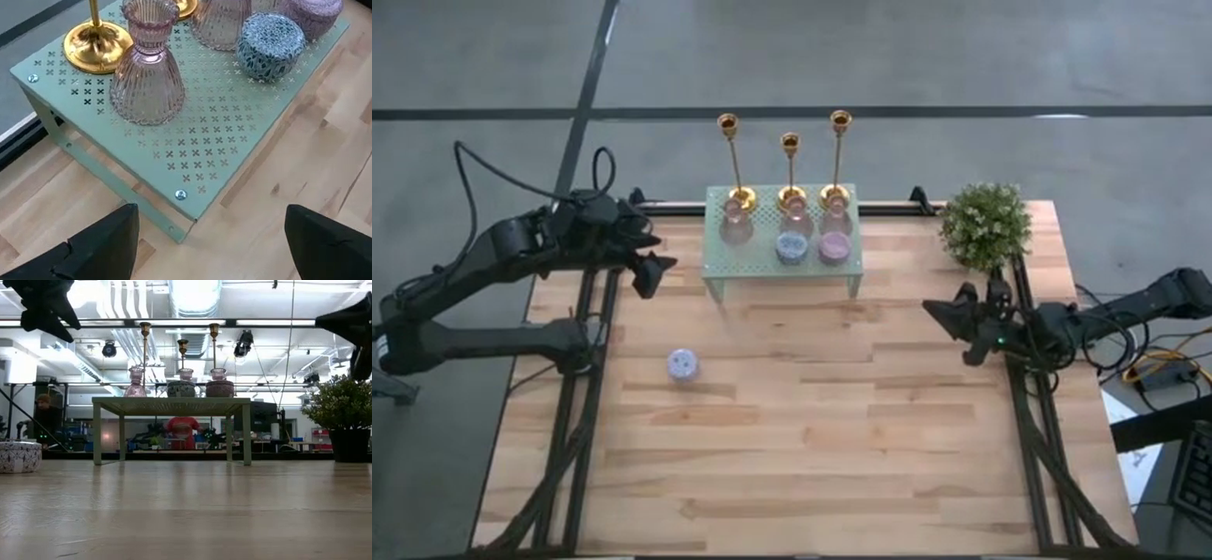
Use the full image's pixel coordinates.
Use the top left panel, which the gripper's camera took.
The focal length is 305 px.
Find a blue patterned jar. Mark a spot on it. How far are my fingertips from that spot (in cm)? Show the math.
Where the fingertips would meet: pixel (214, 216), depth: about 11.0 cm
Blue patterned jar: pixel (270, 46), depth: about 27.5 cm
Forward = object depth - fingertip depth = 27.5 - 11.0 = 16.5 cm
Right of the fingertips: about 6.6 cm
Down from the fingertips: about -12.6 cm
Total distance = sqrt(forward^2 + right^2 + down^2) = sqrt(16.5^2 + 6.6^2 + (-12.6)^2) = 21.8 cm
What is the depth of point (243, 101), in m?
0.294
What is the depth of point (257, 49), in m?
0.274
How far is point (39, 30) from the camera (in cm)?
155.3
